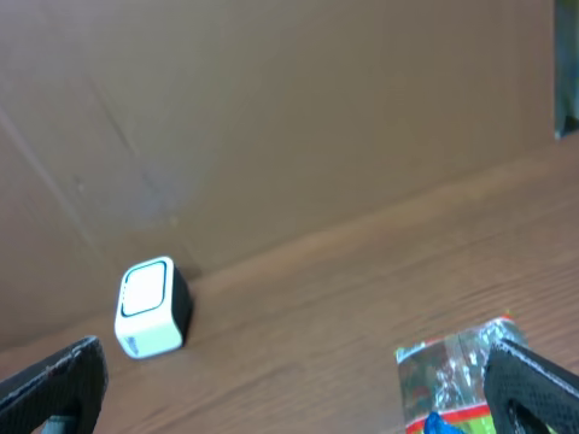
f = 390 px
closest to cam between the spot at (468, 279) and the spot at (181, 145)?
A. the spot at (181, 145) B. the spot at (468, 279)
B
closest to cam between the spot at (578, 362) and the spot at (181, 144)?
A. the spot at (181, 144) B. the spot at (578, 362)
B
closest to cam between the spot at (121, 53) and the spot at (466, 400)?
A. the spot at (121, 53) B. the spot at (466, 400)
B
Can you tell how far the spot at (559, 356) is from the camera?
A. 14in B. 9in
A
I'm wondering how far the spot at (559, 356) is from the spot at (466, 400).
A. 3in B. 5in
B
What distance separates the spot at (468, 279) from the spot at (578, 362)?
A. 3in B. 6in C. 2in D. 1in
B
